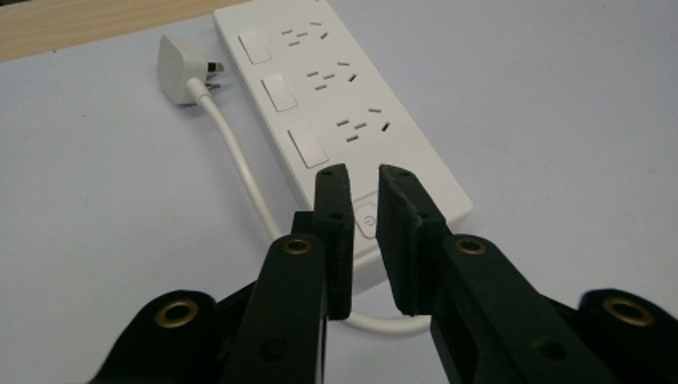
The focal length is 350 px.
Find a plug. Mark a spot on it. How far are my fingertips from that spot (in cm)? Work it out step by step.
Where the fingertips would meet: pixel (368, 215), depth ≈ 11.4 cm
Plug: pixel (184, 66), depth ≈ 21.3 cm
Ahead = object depth - fingertip depth = 21.3 - 11.4 = 9.9 cm
Right of the fingertips ≈ -10.5 cm
Down from the fingertips ≈ -8.5 cm
Distance = sqrt(ahead^2 + right^2 + down^2) = sqrt(9.9^2 + (-10.5)^2 + (-8.5)^2) = 16.7 cm
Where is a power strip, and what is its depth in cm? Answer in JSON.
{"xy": [338, 119], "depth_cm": 21.7}
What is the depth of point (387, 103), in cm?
22.6
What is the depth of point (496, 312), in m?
0.06
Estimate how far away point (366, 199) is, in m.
0.19
